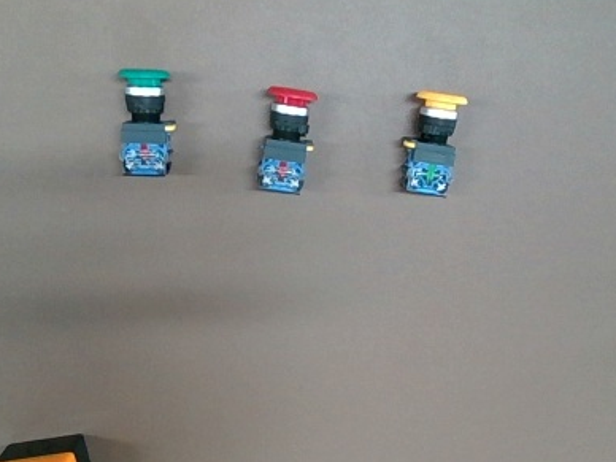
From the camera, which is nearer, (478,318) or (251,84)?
(251,84)

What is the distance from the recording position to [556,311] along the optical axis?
543 mm

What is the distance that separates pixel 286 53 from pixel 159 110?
0.106m

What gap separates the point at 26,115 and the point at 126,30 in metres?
0.102

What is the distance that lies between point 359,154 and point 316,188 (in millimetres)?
43

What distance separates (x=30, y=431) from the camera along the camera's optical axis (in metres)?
0.533

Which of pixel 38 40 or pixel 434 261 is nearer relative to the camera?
pixel 38 40

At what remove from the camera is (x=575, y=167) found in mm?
517

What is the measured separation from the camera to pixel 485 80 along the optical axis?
19.61 inches

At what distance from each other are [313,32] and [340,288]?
20.5 centimetres

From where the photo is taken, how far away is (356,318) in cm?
53.2

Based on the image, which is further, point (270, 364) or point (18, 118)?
point (270, 364)

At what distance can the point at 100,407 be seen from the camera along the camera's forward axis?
0.533 meters

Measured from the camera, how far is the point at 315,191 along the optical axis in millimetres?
507

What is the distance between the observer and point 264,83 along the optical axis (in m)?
0.488

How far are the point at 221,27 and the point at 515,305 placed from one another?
0.336 m

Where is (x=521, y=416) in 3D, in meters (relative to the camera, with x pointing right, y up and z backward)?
(0.200, -0.174, -0.562)

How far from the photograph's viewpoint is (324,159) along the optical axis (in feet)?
1.649

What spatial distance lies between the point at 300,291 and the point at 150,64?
0.216m

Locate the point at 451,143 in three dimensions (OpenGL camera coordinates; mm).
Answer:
(116, 70, -507)

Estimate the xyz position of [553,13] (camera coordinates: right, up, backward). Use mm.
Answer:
(189, 167, -491)
